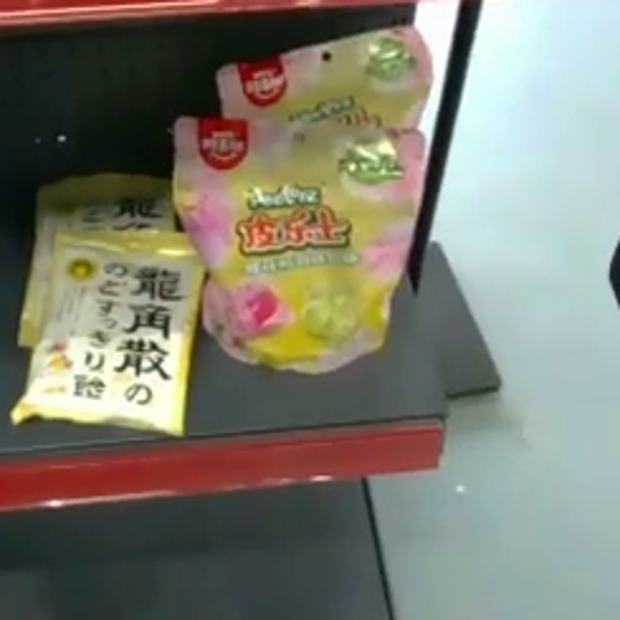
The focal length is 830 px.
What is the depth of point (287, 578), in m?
0.980
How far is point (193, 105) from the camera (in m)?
0.744
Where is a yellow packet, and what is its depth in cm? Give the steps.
Pixel: (112, 355)
Opposite edges: (44, 321), (192, 341)
Span in the image = √((192 - 44)² + (341 - 321)²) = 149 px
Actual span ≈ 12.0 cm
Distance from the camera = focal length · actual span / span in the image = 830 · 12.0 / 149 = 66.8 cm
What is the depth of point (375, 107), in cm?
62.4
